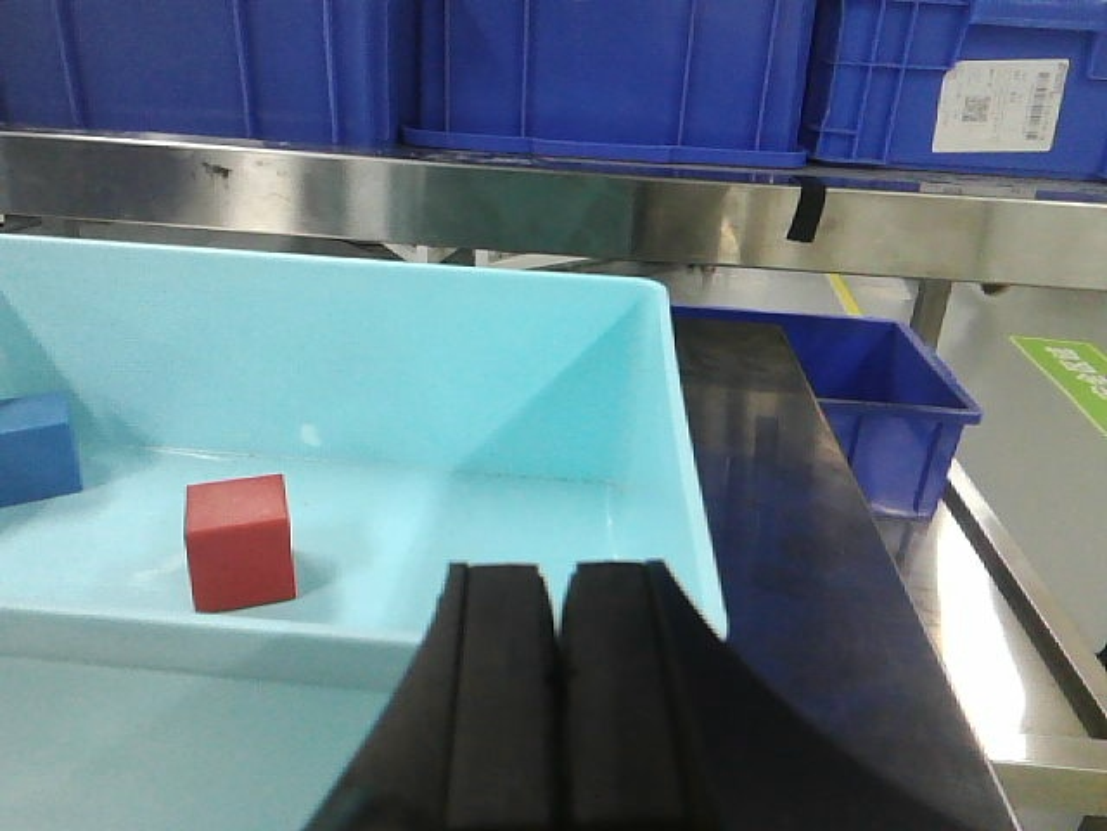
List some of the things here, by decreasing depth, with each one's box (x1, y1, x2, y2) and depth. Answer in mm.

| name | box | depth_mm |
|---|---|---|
| dark blue plastic crate | [675, 308, 982, 518] | 1065 |
| dark blue plastic crate | [803, 0, 1107, 178] | 721 |
| dark blue plastic crate | [403, 0, 815, 166] | 719 |
| dark blue plastic crate | [0, 0, 417, 147] | 632 |
| light blue plastic bin | [0, 237, 723, 831] | 397 |
| blue cube | [0, 393, 81, 507] | 360 |
| red cube | [185, 474, 296, 611] | 290 |

